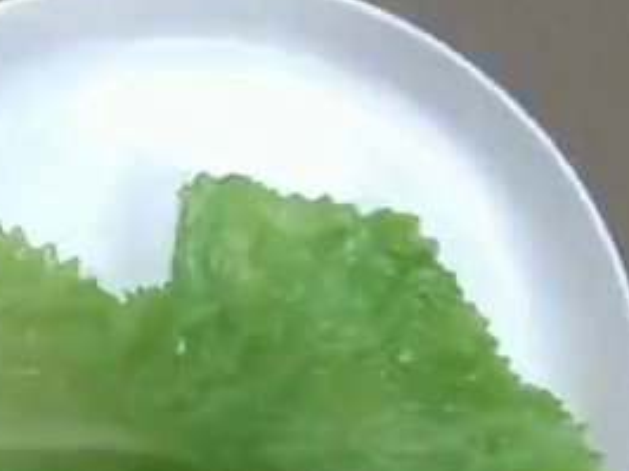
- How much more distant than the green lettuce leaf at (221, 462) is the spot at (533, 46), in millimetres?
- ~27 mm
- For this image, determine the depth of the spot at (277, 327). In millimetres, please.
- ~183 mm
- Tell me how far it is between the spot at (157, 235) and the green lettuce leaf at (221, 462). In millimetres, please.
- ~47 mm
